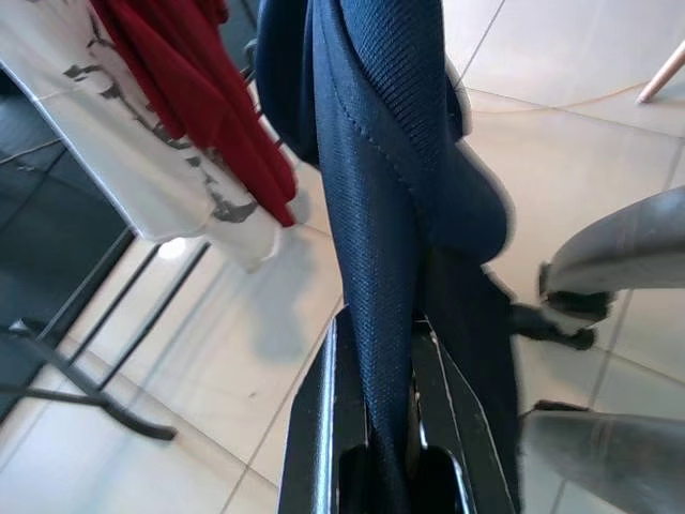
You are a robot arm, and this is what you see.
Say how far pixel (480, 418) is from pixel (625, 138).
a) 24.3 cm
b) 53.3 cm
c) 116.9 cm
c)
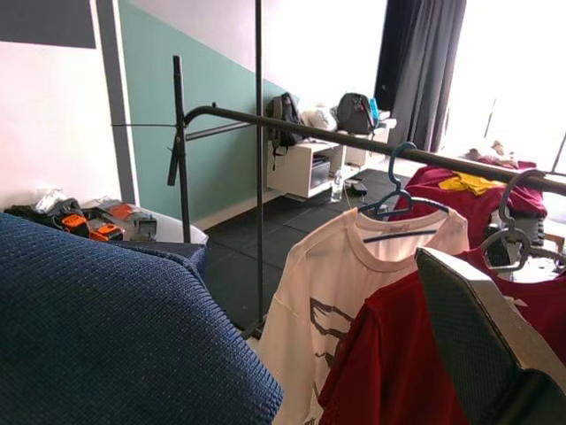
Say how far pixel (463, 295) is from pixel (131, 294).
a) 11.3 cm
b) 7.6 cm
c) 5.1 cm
b)
